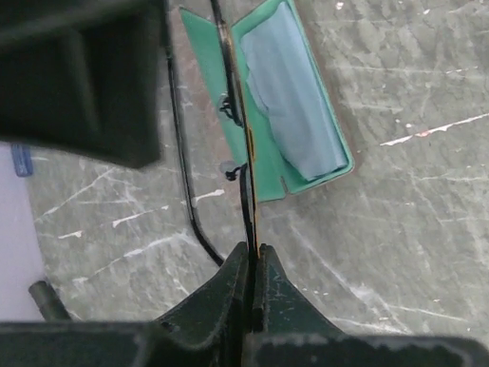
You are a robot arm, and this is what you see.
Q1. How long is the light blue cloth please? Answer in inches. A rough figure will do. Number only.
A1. 6

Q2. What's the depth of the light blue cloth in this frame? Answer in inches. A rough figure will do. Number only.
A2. 14

